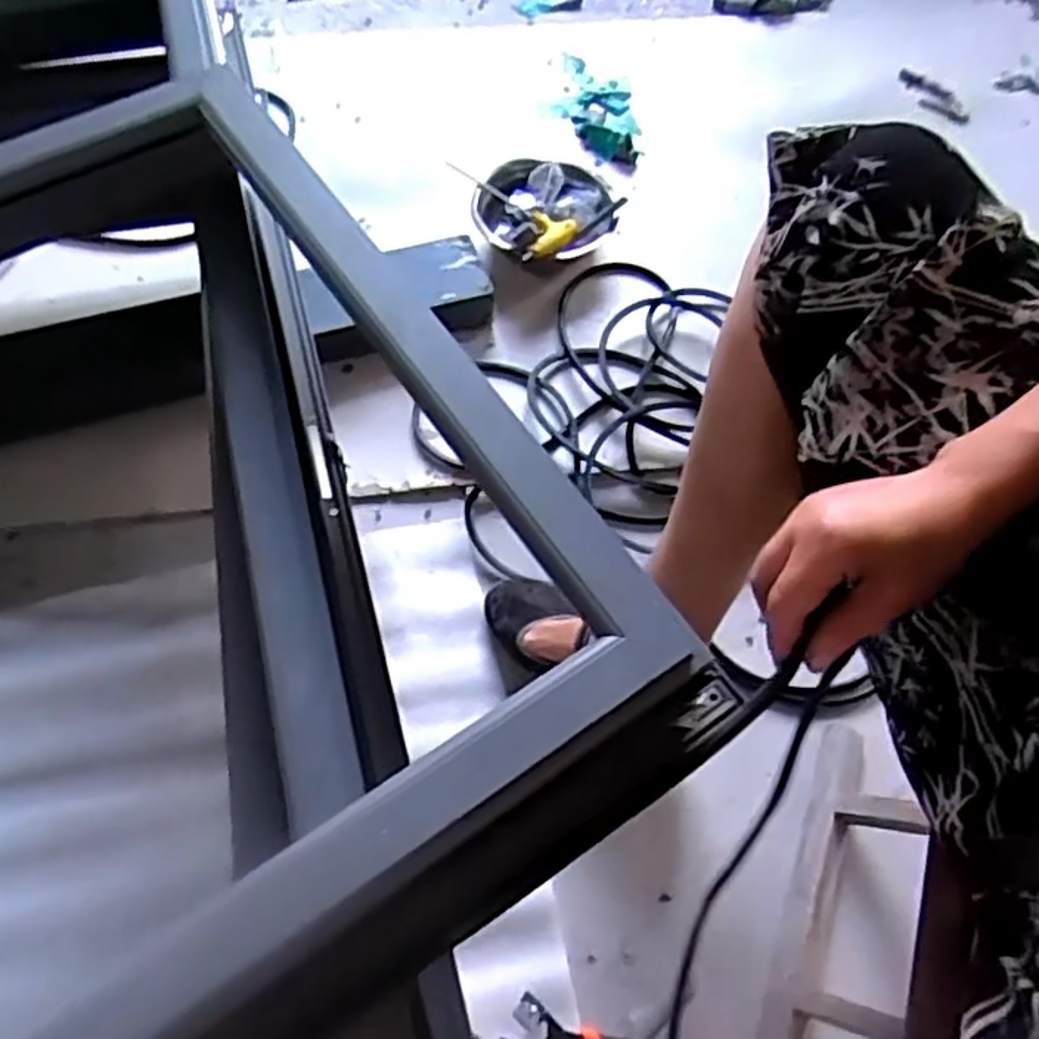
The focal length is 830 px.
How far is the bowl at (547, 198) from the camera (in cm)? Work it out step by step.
Edges: (471, 215), (616, 215)
Real size ≈ 18.7 cm
Size in the image = 616 - 471 = 145 px
Depth = focal length * real size / size in the image = 830 * 18.7 / 145 = 107.0 cm
